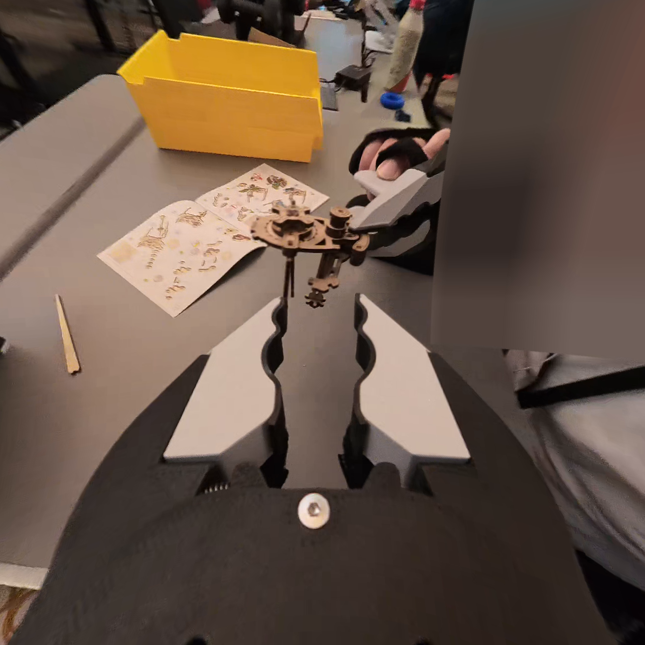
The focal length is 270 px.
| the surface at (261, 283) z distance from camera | 13.3 in |
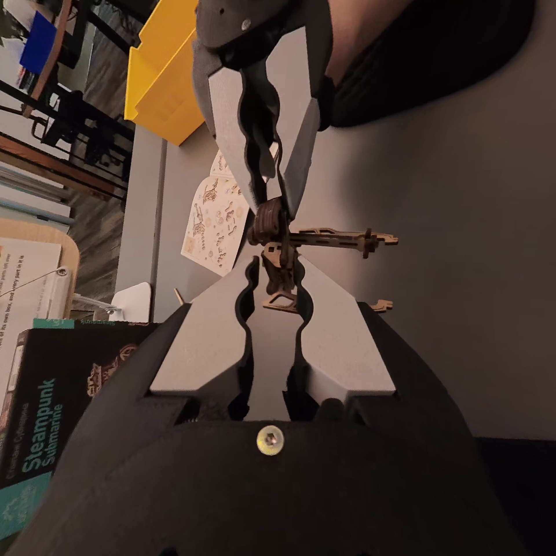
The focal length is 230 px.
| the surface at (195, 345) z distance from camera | 3.0 in |
